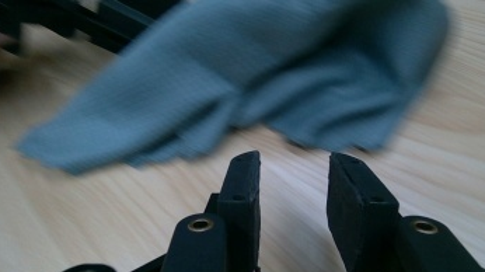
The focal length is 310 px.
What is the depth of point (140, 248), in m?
0.12
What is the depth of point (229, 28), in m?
0.14
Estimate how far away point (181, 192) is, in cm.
13.8
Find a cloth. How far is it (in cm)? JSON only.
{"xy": [310, 66], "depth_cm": 15.6}
